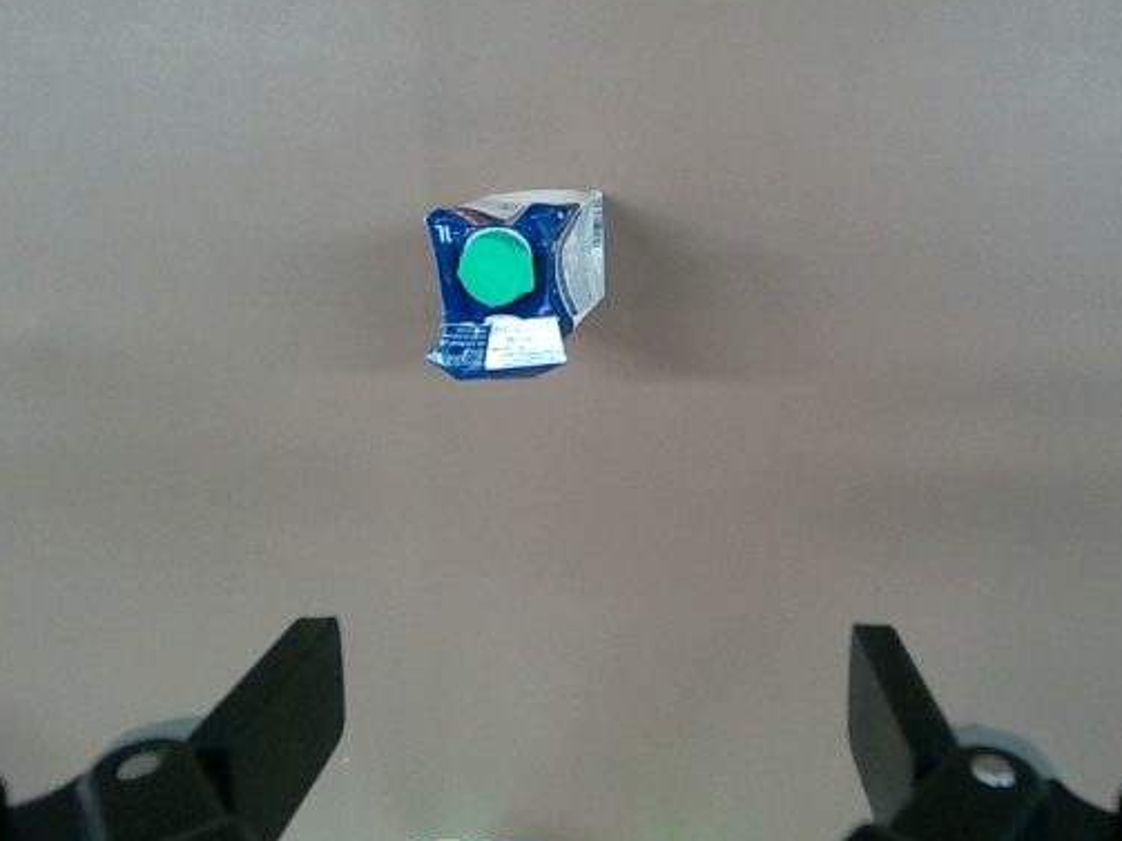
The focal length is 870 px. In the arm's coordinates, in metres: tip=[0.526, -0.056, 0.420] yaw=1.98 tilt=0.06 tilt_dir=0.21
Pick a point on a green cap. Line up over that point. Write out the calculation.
Green cap: at (494, 266)
Where the gripper would land: (646, 311)
Error right in the picture ≈ -0.061 m
Error up in the picture ≈ 0.050 m
Picture right, in the arm's axes = (cos(yaw), sin(yaw)) = (cos(1.98), sin(1.98)) = (-0.398, 0.917)
Picture up, in the arm's axes = (-sin(yaw), cos(yaw)) = (-0.917, -0.398)
Move = error right · picture right + error up · picture up = -0.061 · (-0.398, 0.917) + 0.050 · (-0.917, -0.398) = (-0.022, -0.076) m
Target = tip + move = (0.526, -0.056) + (-0.022, -0.076) = (0.504, -0.132) m
Length of the move = √((-0.022)² + (-0.076)²) = 0.079 m
Lined up before the move (within 0.02 m)? 0.079 ≥ 0.02, so no
